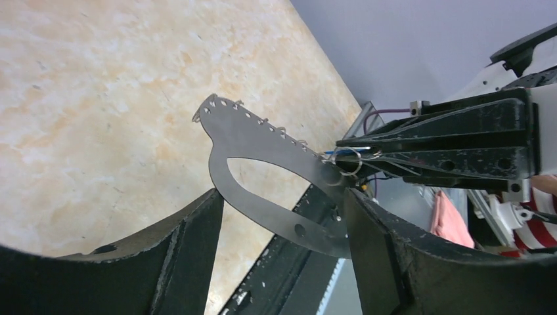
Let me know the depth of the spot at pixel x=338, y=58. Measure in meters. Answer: 0.790 meters, roughly.
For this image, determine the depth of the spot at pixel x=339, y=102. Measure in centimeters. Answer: 69.7 centimeters or so.
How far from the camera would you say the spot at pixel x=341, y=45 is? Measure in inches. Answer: The spot at pixel x=341, y=45 sits about 30.3 inches away.
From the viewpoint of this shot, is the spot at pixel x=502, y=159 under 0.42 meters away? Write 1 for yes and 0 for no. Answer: 1
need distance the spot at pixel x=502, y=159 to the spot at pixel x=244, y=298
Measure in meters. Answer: Close to 0.293 meters.
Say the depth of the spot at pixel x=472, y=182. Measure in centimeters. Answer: It's 22.1 centimeters away.
